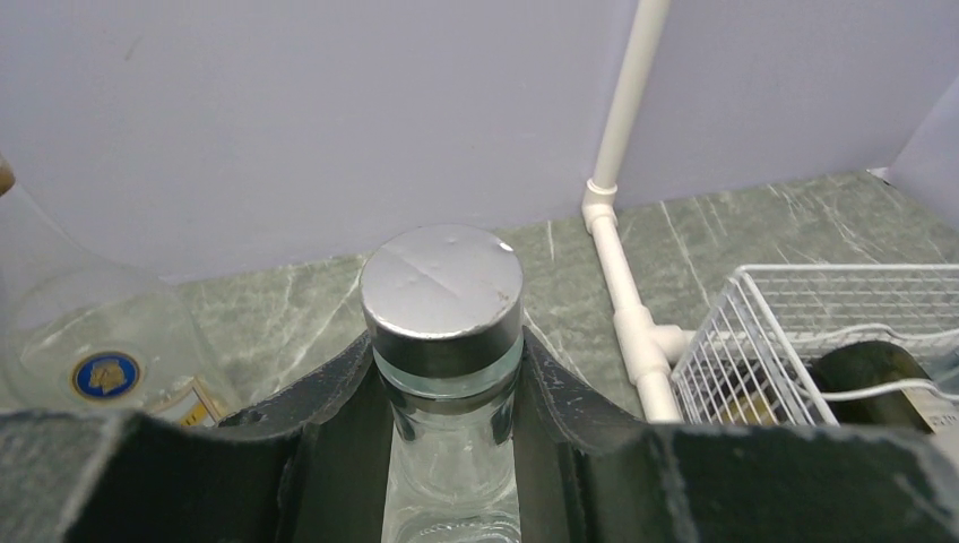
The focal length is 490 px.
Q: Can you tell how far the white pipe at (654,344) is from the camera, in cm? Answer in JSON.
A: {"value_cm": 40.5}
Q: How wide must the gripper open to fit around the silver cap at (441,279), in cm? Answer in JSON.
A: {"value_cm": 3.1}
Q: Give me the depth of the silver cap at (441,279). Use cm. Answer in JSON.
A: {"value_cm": 9.7}
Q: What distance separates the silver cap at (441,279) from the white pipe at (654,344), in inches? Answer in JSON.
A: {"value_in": 13.7}
